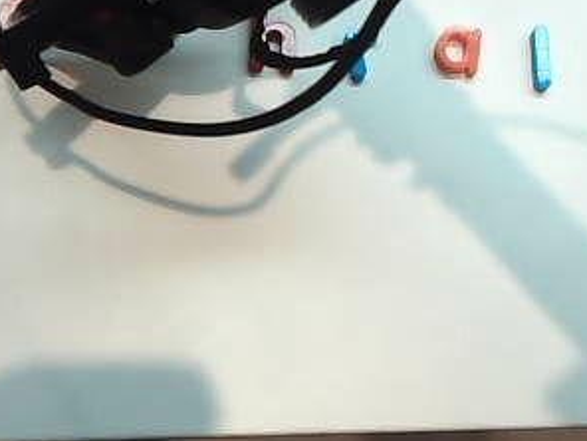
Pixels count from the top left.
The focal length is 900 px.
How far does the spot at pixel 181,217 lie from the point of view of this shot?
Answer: 39.1 centimeters
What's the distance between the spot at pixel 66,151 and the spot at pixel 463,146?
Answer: 17.7 centimeters
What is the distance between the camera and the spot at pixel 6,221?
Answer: 38.2 centimeters
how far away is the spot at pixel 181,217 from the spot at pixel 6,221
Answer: 7.1 centimeters
